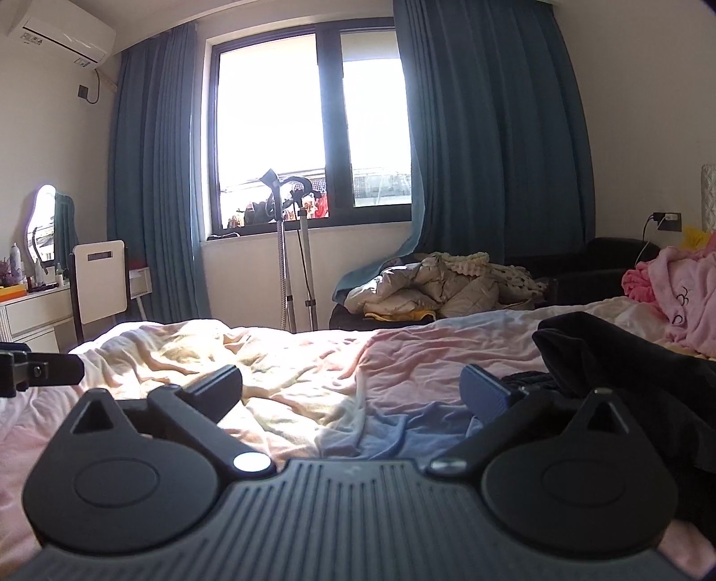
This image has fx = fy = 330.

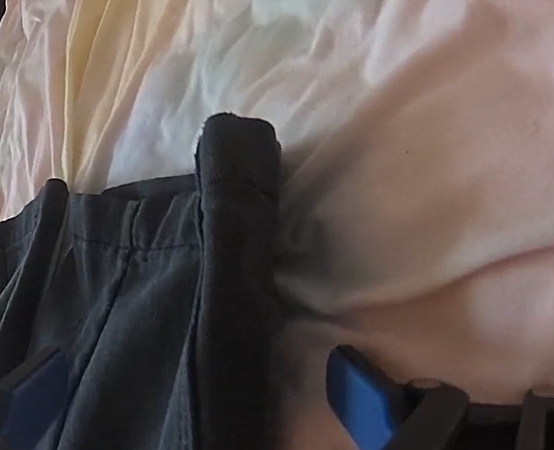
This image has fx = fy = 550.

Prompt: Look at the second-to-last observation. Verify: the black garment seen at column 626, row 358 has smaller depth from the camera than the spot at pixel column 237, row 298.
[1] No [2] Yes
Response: [2] Yes

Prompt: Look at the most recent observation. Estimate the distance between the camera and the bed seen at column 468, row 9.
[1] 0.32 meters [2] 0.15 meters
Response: [2] 0.15 meters

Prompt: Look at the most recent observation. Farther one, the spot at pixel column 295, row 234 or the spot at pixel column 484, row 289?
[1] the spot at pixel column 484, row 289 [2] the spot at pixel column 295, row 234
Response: [2] the spot at pixel column 295, row 234

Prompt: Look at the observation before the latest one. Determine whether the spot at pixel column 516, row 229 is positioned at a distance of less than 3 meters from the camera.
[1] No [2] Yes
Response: [2] Yes

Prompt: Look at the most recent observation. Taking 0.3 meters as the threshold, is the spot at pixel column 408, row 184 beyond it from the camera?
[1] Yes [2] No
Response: [2] No

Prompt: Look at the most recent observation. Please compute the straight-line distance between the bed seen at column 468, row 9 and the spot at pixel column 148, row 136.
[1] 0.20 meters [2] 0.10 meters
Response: [1] 0.20 meters

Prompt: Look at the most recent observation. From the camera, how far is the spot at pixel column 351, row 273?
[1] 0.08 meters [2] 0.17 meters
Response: [2] 0.17 meters

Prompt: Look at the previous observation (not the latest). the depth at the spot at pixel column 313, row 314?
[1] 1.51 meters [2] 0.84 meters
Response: [1] 1.51 meters

